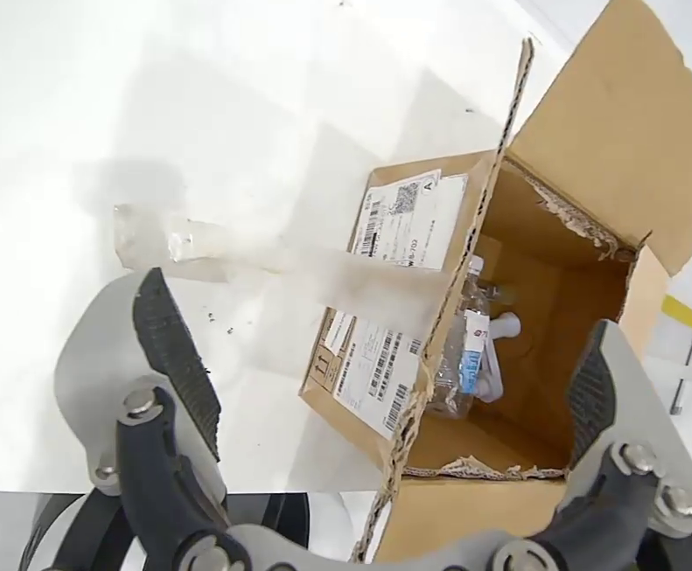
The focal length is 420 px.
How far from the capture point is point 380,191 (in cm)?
38.4

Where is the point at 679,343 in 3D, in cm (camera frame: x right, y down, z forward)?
(184.7, 31.8, 218.6)

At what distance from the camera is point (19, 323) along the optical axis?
28.9 cm

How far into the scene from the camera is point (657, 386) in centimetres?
215.9

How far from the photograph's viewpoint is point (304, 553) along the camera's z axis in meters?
0.06

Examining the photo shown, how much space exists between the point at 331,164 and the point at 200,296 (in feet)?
0.55

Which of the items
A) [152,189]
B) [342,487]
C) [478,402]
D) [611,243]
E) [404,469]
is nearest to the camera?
[404,469]

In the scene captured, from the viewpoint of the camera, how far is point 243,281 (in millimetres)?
367

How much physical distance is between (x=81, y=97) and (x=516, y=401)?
546 millimetres

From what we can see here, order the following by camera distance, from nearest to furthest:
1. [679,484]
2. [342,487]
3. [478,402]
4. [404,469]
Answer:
[679,484], [404,469], [342,487], [478,402]

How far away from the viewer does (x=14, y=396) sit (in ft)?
0.96

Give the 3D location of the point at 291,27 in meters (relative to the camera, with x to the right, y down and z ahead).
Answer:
(-0.046, -0.220, 0.355)

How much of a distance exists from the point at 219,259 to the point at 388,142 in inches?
8.02

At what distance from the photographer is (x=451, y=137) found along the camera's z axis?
1.507 feet

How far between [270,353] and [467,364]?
0.709 feet

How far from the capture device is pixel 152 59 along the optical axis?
30.9 centimetres

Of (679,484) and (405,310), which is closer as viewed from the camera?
(679,484)

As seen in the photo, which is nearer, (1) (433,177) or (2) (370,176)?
(1) (433,177)

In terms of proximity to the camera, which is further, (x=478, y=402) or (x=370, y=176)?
(x=478, y=402)

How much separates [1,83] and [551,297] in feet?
1.86

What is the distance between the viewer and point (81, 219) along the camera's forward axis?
0.989ft

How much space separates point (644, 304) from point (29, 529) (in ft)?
3.80

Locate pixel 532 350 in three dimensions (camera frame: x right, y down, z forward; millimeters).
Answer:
(239, 83, 524)
